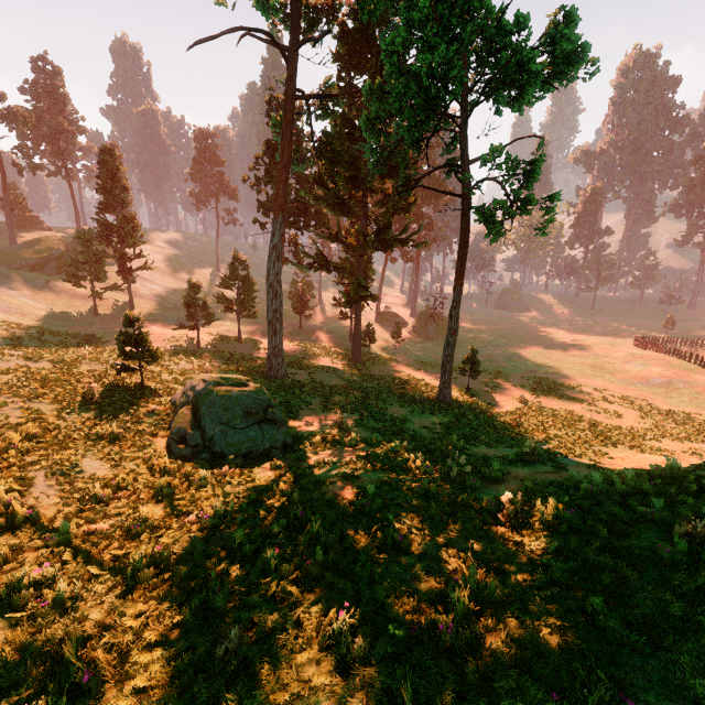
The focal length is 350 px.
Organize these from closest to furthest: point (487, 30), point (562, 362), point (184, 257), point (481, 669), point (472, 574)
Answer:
point (481, 669), point (472, 574), point (487, 30), point (562, 362), point (184, 257)

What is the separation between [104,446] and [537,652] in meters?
12.1

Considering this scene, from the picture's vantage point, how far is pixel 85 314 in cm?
3700

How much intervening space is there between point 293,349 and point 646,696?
33933 mm

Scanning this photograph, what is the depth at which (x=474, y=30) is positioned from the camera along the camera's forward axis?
48.8ft

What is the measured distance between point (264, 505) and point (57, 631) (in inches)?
154

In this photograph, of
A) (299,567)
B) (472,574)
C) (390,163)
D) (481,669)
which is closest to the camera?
(481,669)

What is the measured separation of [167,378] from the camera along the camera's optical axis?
1889 cm

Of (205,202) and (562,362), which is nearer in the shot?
(562,362)

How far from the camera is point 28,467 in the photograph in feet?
28.5

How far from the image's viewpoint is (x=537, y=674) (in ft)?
11.5

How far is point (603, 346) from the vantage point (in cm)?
4441

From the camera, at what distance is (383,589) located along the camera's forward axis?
5043 millimetres

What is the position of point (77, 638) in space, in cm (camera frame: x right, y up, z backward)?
(-357, -371, -458)

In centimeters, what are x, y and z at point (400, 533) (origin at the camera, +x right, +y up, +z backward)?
(85, -320, -623)

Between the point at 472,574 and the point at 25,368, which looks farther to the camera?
the point at 25,368

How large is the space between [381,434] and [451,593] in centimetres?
1060

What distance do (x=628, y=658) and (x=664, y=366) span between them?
45344mm

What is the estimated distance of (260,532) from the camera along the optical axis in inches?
272

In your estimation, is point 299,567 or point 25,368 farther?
point 25,368

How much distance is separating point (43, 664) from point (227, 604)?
2.13 m

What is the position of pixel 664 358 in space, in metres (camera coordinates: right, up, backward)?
(34.47, -0.67, -38.91)

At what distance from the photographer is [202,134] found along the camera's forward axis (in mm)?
59906
